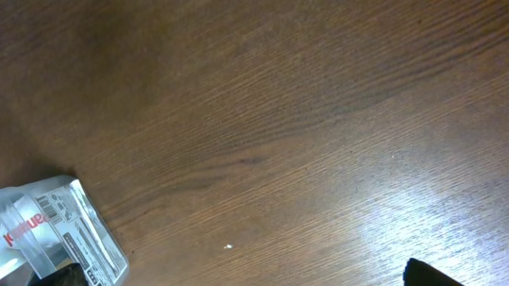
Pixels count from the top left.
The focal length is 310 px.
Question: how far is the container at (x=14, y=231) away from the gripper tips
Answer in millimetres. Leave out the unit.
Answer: 163

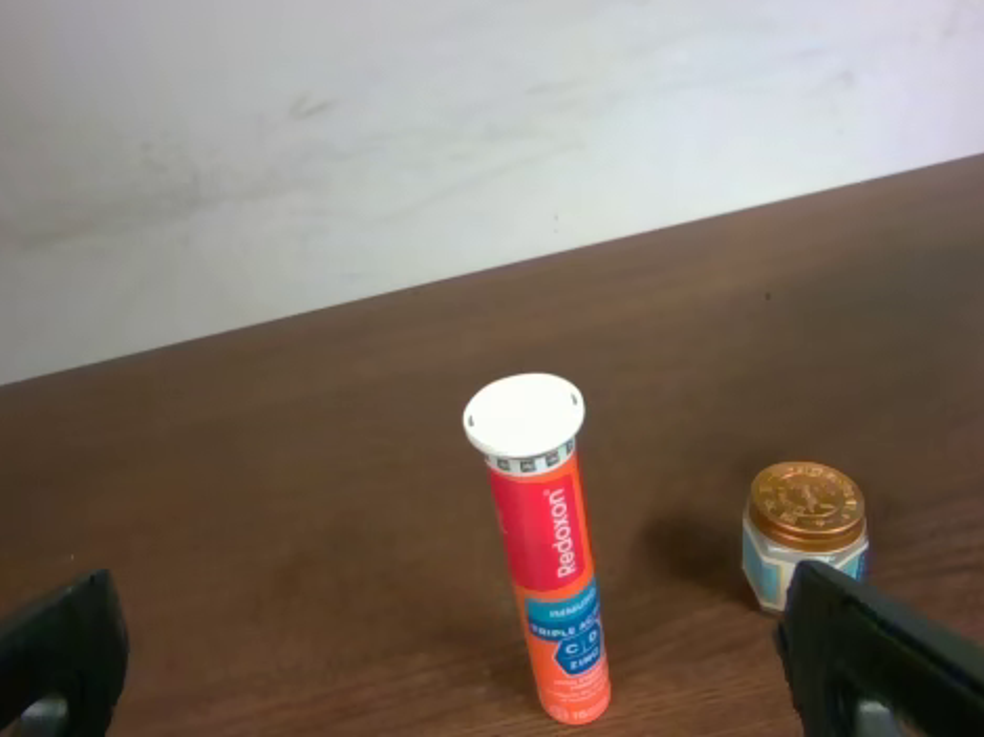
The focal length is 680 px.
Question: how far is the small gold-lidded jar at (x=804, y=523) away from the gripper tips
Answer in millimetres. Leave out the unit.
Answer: 190

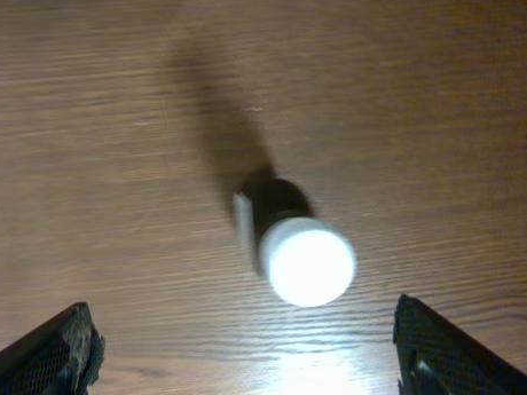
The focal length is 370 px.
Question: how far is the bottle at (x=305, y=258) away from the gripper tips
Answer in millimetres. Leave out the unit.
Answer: 46

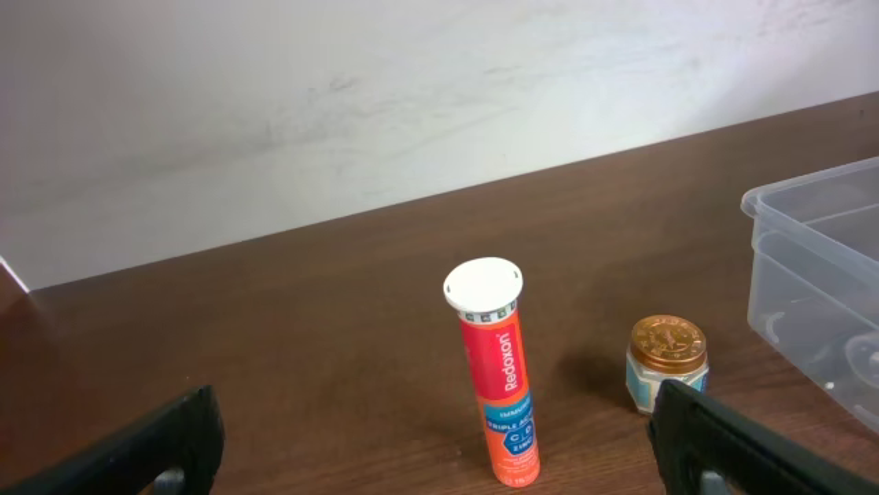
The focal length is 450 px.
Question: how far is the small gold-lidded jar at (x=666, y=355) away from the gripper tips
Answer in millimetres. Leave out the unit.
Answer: 191

